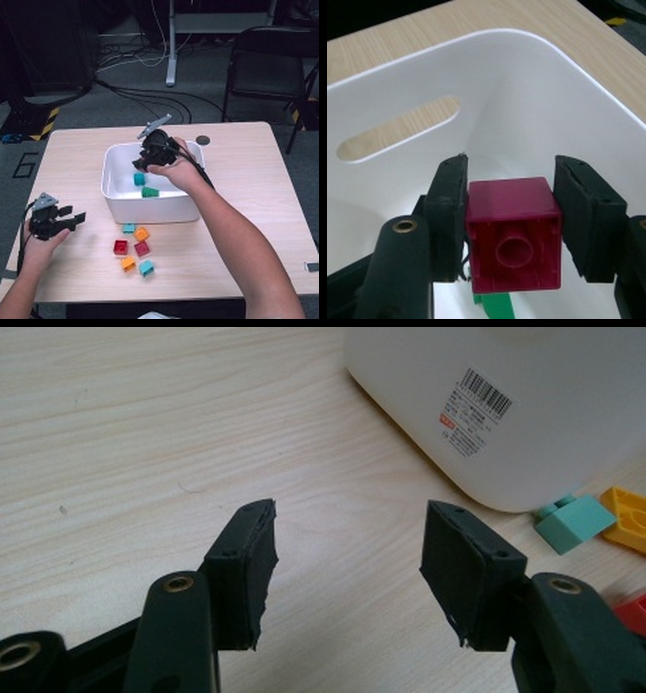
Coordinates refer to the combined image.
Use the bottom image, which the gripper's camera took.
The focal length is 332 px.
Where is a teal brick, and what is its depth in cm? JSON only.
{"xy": [574, 524], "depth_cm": 16.4}
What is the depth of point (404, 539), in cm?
16.5
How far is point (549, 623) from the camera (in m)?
0.059
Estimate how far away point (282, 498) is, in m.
0.170
